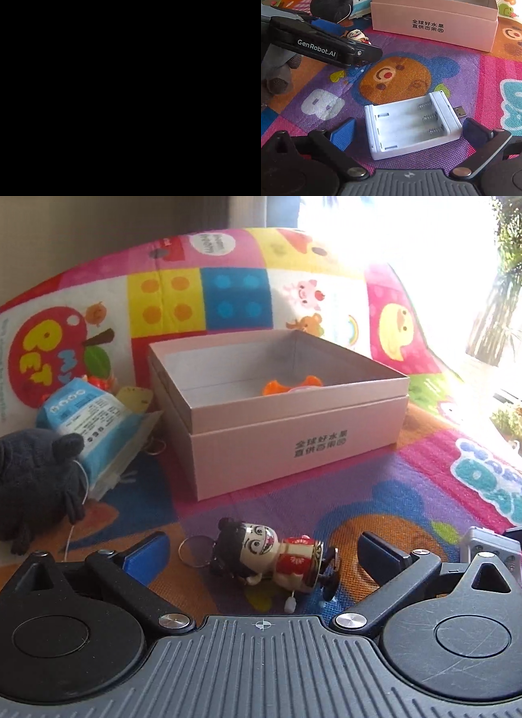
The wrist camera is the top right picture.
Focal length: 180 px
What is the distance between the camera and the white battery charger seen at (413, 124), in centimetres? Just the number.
13.4
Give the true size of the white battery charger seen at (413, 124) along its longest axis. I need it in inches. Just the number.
2.6
